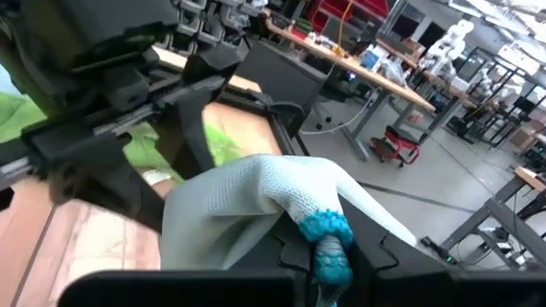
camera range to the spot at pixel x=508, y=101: 189.4 in
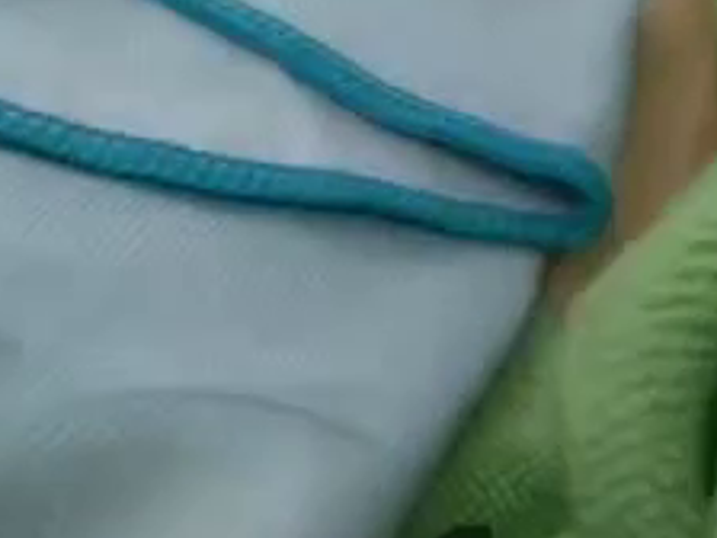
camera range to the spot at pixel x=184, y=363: 4.9 in
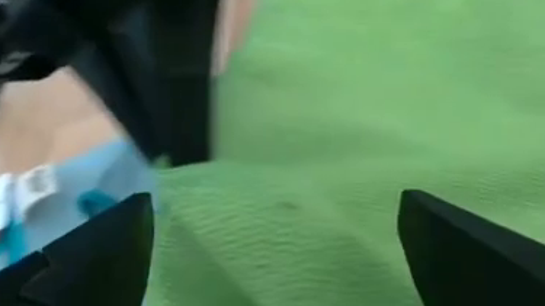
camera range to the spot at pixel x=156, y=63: 5.4 in
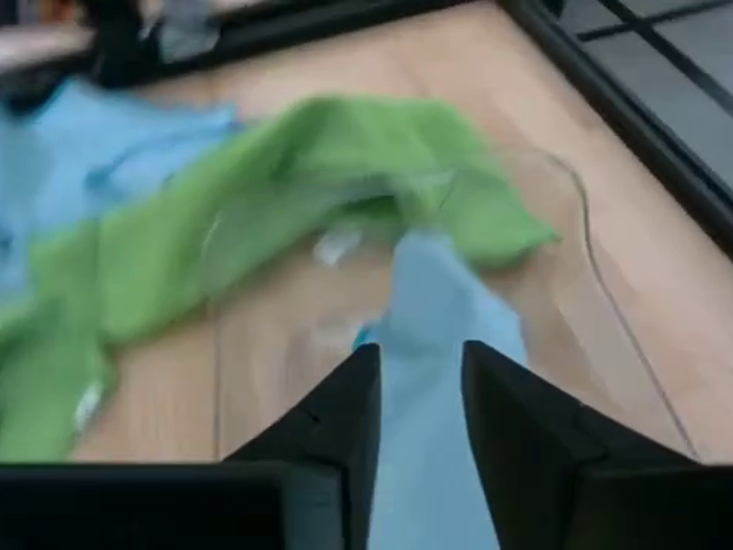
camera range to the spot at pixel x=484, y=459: 3.5 in
